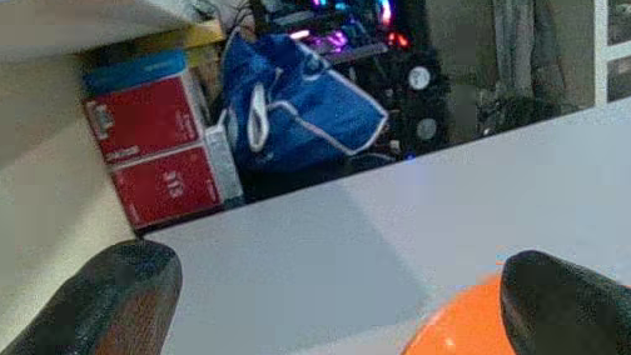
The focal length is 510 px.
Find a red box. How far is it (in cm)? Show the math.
Location: (154, 118)
Opposite edges: (138, 87), (158, 153)
Apparent size = √((158 − 138)² + (153 − 87)²) = 69 px
Actual size ≈ 10.3 cm
Distance from the camera = focal length × actual size ÷ apparent size = 510 × 10.3 ÷ 69 = 76.1 cm
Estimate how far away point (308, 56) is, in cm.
90.8
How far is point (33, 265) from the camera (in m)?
0.460
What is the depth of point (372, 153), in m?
0.906
